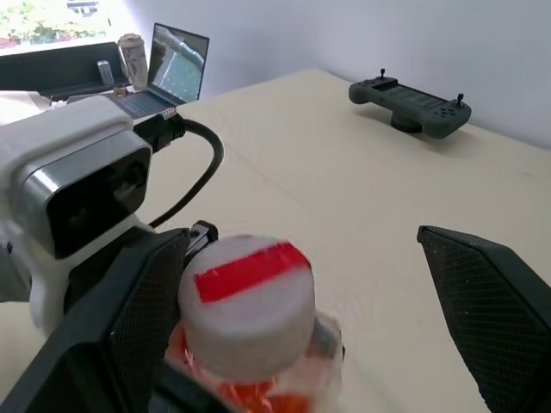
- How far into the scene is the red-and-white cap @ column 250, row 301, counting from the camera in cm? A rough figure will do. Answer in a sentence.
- From the look of it, the red-and-white cap @ column 250, row 301 is 10 cm from the camera.
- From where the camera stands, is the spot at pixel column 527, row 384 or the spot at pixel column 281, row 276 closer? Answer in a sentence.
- Between the spot at pixel column 527, row 384 and the spot at pixel column 281, row 276, the lens is nearest to the spot at pixel column 527, row 384.
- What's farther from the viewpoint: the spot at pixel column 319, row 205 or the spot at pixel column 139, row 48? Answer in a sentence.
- Of the spot at pixel column 319, row 205 and the spot at pixel column 139, row 48, the camera is farther from the spot at pixel column 139, row 48.
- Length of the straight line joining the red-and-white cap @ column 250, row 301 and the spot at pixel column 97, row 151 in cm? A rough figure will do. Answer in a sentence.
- The Euclidean distance from the red-and-white cap @ column 250, row 301 to the spot at pixel column 97, row 151 measures 7 cm.
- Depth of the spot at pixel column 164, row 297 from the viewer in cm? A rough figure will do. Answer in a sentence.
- Along the camera's viewing axis, the spot at pixel column 164, row 297 is 8 cm out.
